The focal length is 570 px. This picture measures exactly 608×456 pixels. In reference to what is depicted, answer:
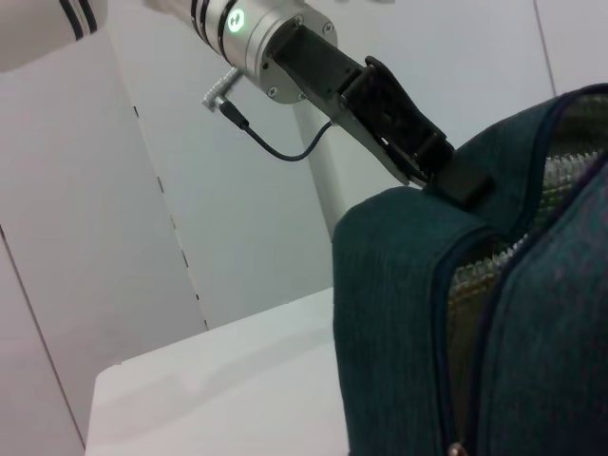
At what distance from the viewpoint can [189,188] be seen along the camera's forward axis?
5.109ft

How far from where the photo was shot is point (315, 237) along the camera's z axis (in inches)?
63.14

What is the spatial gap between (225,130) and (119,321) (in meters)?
0.589

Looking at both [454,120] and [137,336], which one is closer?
[454,120]

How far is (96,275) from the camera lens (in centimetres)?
153.8

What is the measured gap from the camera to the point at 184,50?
4.913 ft

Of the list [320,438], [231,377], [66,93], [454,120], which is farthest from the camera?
[66,93]

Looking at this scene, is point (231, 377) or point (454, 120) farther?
point (454, 120)

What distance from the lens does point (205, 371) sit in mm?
608

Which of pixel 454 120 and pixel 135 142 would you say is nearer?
pixel 454 120

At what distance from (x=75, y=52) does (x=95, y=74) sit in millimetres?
70

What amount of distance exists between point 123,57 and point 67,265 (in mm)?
560

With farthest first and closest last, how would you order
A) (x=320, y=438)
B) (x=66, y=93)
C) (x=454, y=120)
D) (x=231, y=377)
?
(x=66, y=93), (x=454, y=120), (x=231, y=377), (x=320, y=438)

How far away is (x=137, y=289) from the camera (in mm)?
1567

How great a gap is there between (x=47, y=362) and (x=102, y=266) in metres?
0.287

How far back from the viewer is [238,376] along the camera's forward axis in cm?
57.7

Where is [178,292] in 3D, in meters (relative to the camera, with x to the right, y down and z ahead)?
(-0.366, 0.172, 1.594)

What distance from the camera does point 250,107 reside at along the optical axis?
1.529m

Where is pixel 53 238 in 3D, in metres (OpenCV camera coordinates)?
(-0.666, 0.024, 1.505)

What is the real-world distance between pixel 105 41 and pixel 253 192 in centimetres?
53.6

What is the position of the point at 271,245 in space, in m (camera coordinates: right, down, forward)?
(-0.109, 0.044, 1.598)

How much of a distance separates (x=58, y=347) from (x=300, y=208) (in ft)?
2.412

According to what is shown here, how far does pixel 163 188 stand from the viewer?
155.5cm
